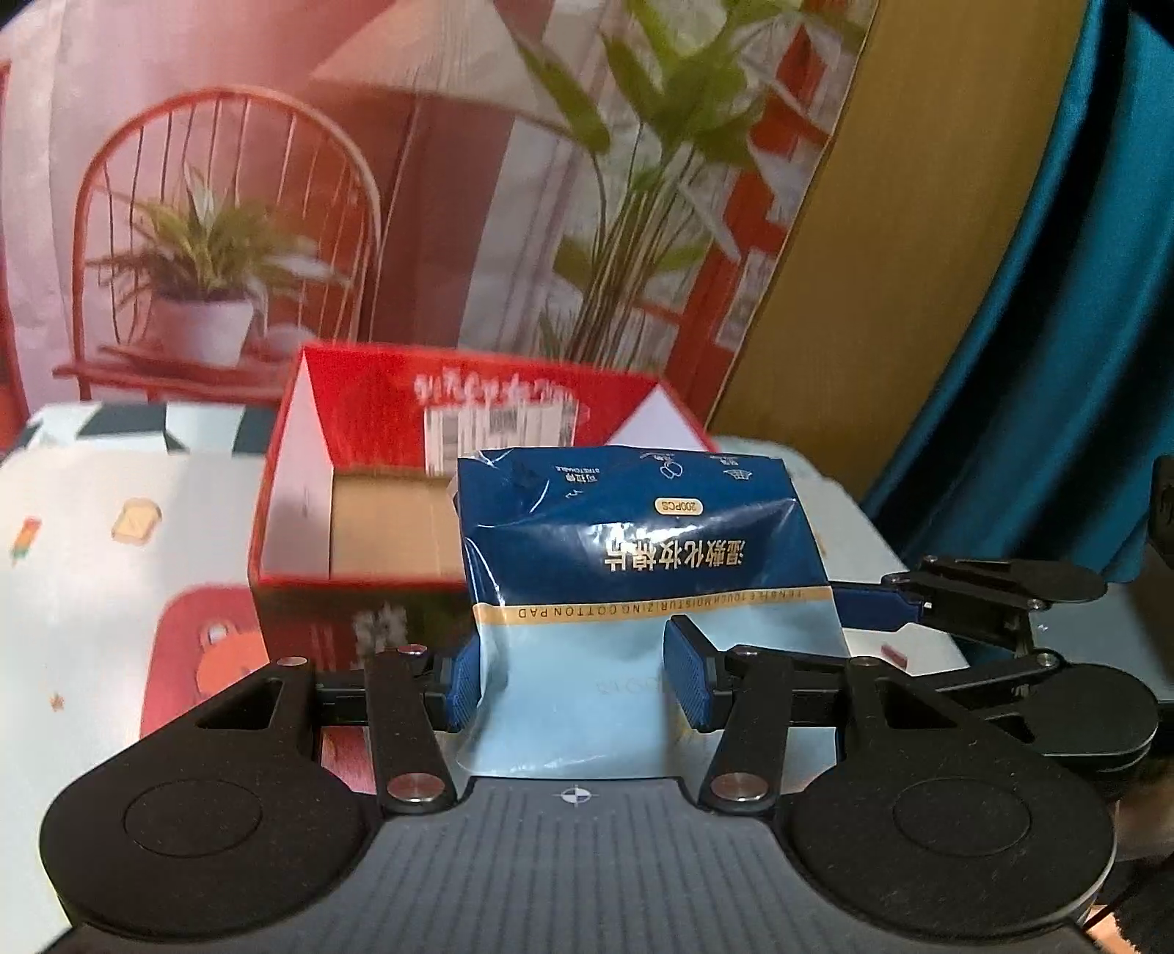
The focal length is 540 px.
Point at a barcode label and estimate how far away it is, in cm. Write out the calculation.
Location: (458, 428)
Endpoints: (425, 440), (573, 434)
Apparent span = sqrt((573 - 425)**2 + (440 - 434)**2) = 148 px
Physical span ~ 13.0 cm
Distance from the camera = focal length * physical span / apparent span = 540 * 13.0 / 148 = 47.4 cm
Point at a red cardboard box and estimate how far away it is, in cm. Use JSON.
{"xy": [352, 511], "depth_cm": 39.9}
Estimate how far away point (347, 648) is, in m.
0.221
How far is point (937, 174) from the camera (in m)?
0.571
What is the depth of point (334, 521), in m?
0.383
